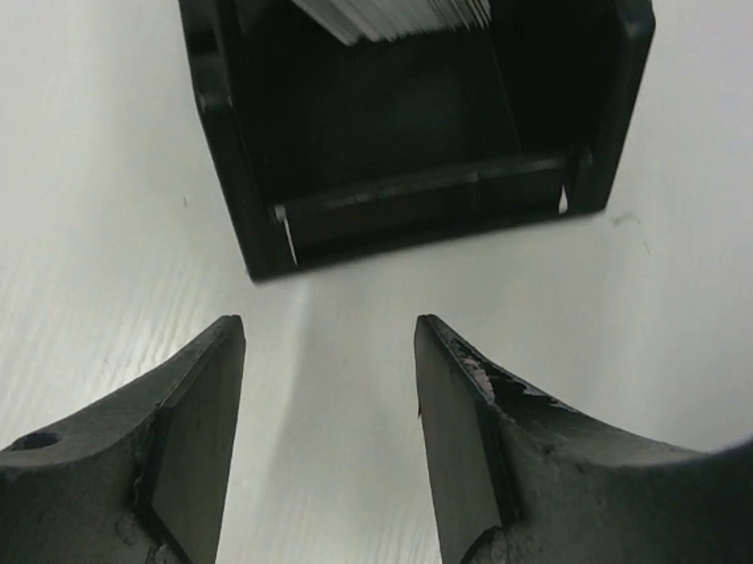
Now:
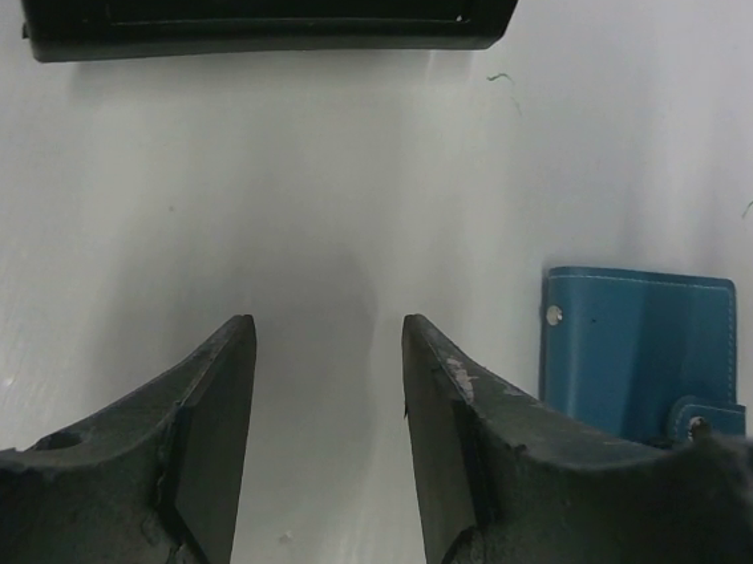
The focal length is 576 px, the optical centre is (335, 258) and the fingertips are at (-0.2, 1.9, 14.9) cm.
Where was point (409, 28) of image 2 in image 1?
[519, 220]
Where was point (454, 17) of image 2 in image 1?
[558, 205]
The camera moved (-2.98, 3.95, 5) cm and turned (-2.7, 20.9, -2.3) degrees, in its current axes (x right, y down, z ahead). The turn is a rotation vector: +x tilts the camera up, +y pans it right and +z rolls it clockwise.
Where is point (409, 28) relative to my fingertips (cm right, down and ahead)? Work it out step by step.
In image 1: (519, 220)
Lens distortion: small
Corrected for the turn = (519, 220) rotated by (2.7, -20.9, 2.3) degrees = (305, 198)
Disparity in y = 198 − 28 = 170 px
Pixels from centre = 198 − 258 = -60 px
Depth = (focal length × move down − pixels from centre × move ahead) ÷ disparity = (576 × 3.95 − (-60) × 5) ÷ 170 = (2275.2 − (-300)) ÷ 170 = 2575.2 ÷ 170 = 15.1 cm
Right of the camera = (x − centre x) × depth ÷ focal length = (409 − 335) × 15.1 ÷ 576 = 1.9 cm
Down from the camera = (y − centre y) × depth ÷ focal length = (28 − 258) × 15.1 ÷ 576 = -6.0 cm
From the fingertips = (right, down, depth) − fingertips = (1.9, -6.0, 15.1) − (-0.2, 1.9, 14.9) = (2.1, -7.9, 0.2) cm
Is that point where the fingertips would close? no
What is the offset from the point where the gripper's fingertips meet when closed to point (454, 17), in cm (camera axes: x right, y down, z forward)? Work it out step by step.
In image 1: (558, 205)
Lens distortion: small
Corrected for the turn = (558, 205) rotated by (2.7, -20.9, 2.3) degrees = (341, 186)
Disparity in y = 186 − 17 = 169 px
Pixels from centre = 186 − 258 = -72 px
Depth = (focal length × move down − pixels from centre × move ahead) ÷ disparity = (576 × 3.95 − (-72) × 5) ÷ 169 = (2275.2 − (-360)) ÷ 169 = 2635.2 ÷ 169 = 15.6 cm
Right of the camera = (x − centre x) × depth ÷ focal length = (454 − 335) × 15.6 ÷ 576 = 3.2 cm
Down from the camera = (y − centre y) × depth ÷ focal length = (17 − 258) × 15.6 ÷ 576 = -6.5 cm
From the fingertips = (right, down, depth) − fingertips = (3.2, -6.5, 15.6) − (-0.2, 1.9, 14.9) = (3.4, -8.4, 0.7) cm
Is that point where the fingertips would close? no
